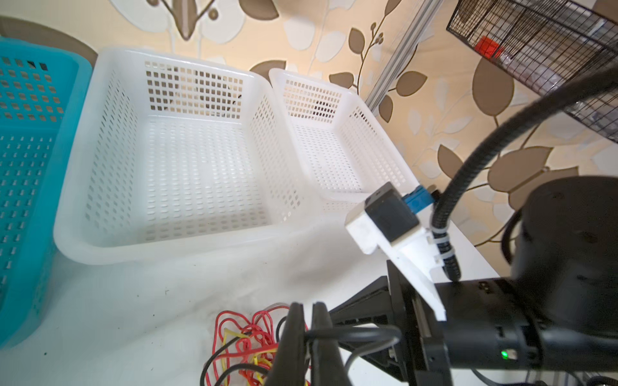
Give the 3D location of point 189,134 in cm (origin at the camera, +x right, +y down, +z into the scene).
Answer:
(-23.0, -10.5, 41.4)

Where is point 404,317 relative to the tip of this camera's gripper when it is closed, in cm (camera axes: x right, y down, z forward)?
(7.1, 3.5, 6.5)

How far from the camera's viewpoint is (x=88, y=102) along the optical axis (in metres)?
0.25

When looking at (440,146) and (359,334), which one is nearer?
(359,334)

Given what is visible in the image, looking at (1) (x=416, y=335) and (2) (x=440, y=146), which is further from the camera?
(2) (x=440, y=146)

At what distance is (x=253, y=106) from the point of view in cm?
46.3

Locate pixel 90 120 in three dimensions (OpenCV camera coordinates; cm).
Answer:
(-24.7, -7.7, 24.4)

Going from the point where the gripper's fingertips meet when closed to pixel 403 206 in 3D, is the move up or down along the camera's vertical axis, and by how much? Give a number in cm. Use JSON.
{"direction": "up", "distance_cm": 4.2}

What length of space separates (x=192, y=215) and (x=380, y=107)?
0.71 meters

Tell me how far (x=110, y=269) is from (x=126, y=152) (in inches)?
5.96

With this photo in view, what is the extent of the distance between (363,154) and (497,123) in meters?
0.35

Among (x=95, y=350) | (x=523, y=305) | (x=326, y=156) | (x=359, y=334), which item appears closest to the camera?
(x=359, y=334)

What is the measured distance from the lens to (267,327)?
0.28 meters

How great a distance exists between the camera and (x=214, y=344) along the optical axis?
25.2 centimetres

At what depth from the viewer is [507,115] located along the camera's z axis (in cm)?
52.4

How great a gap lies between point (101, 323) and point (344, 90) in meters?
0.61

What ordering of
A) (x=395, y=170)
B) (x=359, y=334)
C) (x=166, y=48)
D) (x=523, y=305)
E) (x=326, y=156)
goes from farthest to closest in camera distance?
(x=326, y=156) → (x=395, y=170) → (x=166, y=48) → (x=523, y=305) → (x=359, y=334)

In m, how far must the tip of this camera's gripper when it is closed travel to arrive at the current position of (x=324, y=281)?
0.27

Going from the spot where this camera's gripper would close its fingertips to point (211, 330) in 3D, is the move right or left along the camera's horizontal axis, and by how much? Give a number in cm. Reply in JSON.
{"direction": "left", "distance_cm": 11.7}

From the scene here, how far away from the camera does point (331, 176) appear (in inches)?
19.73

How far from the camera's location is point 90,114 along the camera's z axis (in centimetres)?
24.7

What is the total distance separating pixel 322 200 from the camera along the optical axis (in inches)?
12.17

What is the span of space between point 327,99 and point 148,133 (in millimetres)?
409

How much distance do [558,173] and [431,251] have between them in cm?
56.8

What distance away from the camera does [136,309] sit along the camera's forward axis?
0.25 meters

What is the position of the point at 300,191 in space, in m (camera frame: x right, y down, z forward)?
(-0.013, -0.002, 0.326)

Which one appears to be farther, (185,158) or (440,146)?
(440,146)
